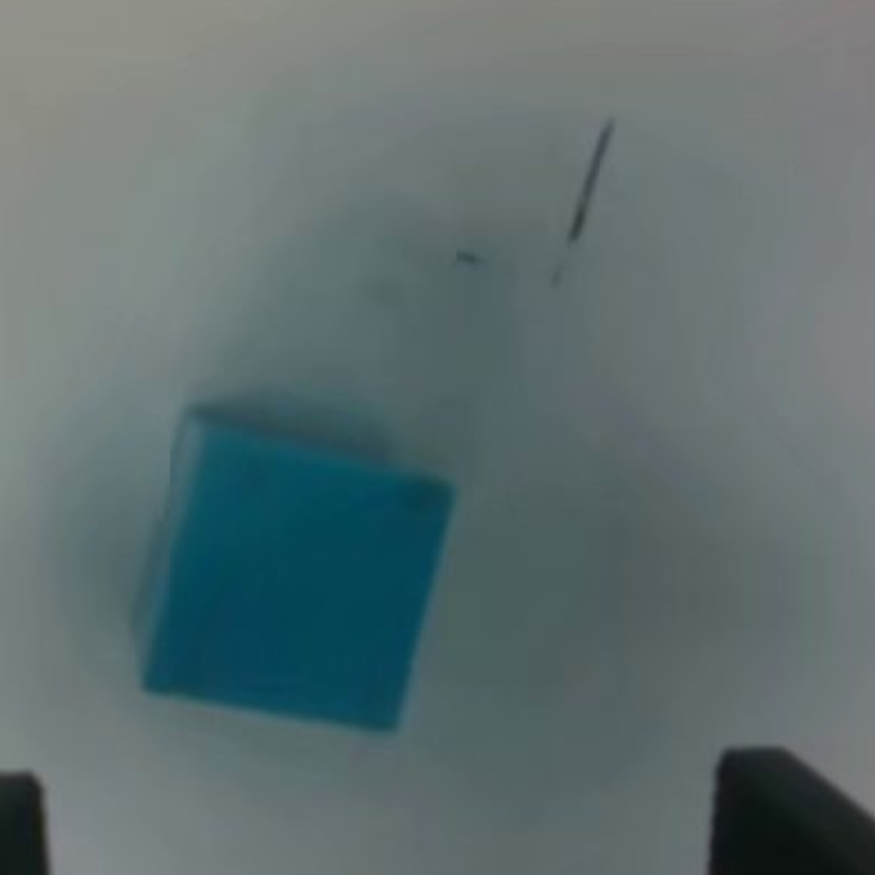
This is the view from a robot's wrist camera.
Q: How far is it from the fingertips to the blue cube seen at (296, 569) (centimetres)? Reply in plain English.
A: Around 7.8 cm to the blue cube seen at (296, 569).
